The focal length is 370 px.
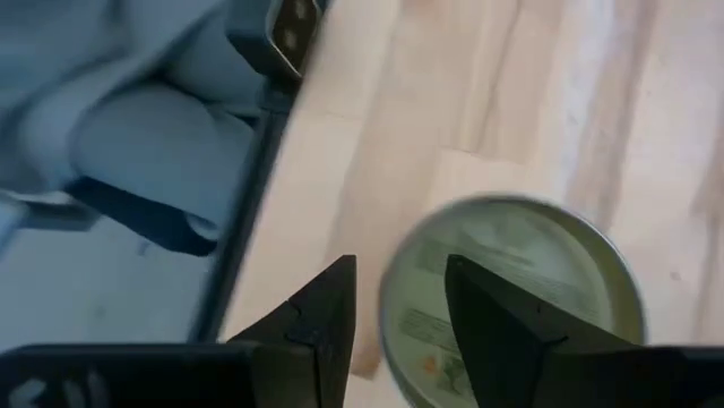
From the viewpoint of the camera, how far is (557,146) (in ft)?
0.615

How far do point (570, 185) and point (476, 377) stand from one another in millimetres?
137

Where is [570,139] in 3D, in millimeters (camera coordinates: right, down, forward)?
(106, -34, 187)

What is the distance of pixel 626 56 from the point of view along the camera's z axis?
18.8cm

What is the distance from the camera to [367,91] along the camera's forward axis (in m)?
0.211

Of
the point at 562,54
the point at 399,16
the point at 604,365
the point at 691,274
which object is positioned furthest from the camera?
the point at 399,16

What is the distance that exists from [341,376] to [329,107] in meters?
0.163

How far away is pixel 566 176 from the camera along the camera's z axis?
18.4 cm

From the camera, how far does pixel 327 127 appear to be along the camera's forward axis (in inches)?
8.33

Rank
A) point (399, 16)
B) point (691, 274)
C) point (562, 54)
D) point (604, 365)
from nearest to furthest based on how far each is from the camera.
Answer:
1. point (604, 365)
2. point (691, 274)
3. point (562, 54)
4. point (399, 16)

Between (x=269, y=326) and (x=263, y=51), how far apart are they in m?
0.159

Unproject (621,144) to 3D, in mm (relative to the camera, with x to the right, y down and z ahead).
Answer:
(129, -31, 182)

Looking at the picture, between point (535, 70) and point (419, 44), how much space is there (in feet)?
0.214

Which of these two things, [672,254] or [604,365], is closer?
[604,365]

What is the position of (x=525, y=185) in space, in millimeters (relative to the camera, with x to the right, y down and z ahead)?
(83, -11, 187)

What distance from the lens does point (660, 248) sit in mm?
172

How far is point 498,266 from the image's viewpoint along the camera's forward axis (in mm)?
173

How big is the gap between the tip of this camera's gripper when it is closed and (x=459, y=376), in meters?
0.091

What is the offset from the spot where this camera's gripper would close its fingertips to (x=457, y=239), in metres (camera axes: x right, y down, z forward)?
(0.035, -0.003, 0.069)

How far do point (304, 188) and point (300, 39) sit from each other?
82 mm

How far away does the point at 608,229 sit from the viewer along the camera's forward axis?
0.177m

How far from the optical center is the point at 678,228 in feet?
0.563

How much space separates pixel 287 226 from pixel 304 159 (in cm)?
3.9

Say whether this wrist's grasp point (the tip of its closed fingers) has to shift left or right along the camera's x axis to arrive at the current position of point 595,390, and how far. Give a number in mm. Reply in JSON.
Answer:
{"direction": "right", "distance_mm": 19}

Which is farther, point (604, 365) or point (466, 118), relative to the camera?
point (466, 118)

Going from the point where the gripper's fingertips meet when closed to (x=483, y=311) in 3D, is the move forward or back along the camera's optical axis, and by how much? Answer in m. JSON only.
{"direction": "back", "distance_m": 0.030}
